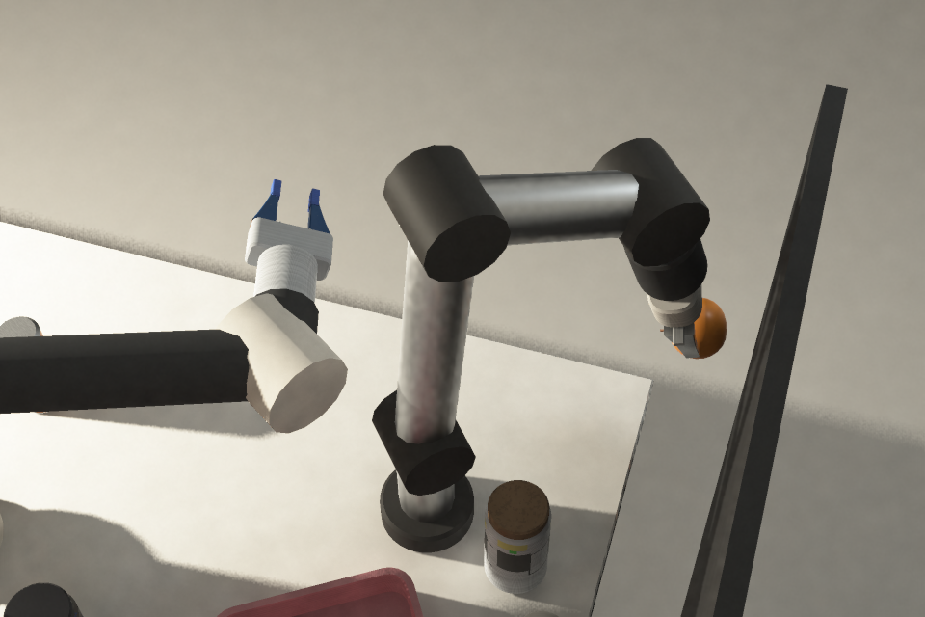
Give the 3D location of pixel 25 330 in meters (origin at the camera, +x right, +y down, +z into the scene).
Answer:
(-0.504, 0.025, 1.624)

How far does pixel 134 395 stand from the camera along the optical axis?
1.406 meters

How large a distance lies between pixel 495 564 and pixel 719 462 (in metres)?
1.254

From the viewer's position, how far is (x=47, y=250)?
6.129 ft

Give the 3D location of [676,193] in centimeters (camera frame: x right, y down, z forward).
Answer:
(19.2, -10.3, 126.3)

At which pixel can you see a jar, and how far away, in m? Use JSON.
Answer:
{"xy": [516, 536], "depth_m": 1.458}

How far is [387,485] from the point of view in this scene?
1.611m

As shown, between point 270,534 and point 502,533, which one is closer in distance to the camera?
point 502,533

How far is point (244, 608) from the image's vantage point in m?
1.508

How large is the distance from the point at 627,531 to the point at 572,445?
3.187 feet

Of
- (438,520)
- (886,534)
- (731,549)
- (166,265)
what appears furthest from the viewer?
(886,534)

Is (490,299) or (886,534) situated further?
(490,299)

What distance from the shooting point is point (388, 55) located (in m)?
3.369

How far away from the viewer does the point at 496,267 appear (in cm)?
297.9

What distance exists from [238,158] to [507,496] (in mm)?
1860

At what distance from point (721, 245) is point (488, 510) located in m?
1.662

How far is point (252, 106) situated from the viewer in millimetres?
3271

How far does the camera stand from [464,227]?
1.176 meters
